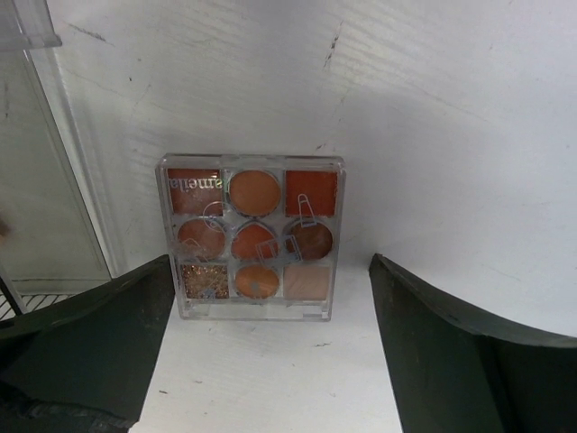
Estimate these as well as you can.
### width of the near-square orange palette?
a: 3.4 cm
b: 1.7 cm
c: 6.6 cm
c

